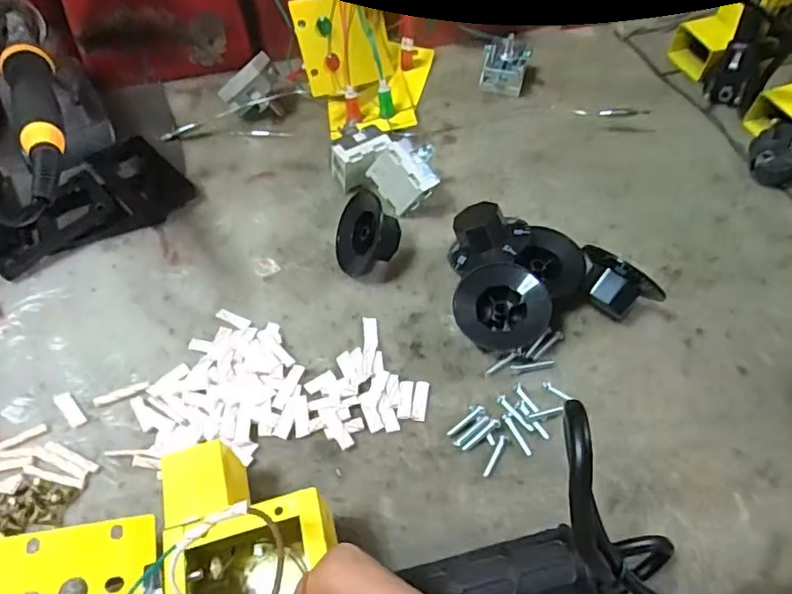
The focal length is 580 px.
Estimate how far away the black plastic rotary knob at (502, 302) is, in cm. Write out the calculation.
Edge pixels: (451, 307), (553, 307)
Real span ≈ 5.4 cm
Span in pixels = 553 − 451 = 102 px
Depth = focal length × real span / span in pixels = 580 × 5.4 / 102 = 30.7 cm
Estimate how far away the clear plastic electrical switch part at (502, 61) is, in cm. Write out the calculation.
Edge pixels: (512, 33), (499, 94)
Real span ≈ 4.6 cm
Span in pixels = √((512 − 499)² + (94 − 33)²) = 62 px
Depth = focal length × real span / span in pixels = 580 × 4.6 / 62 = 43.0 cm
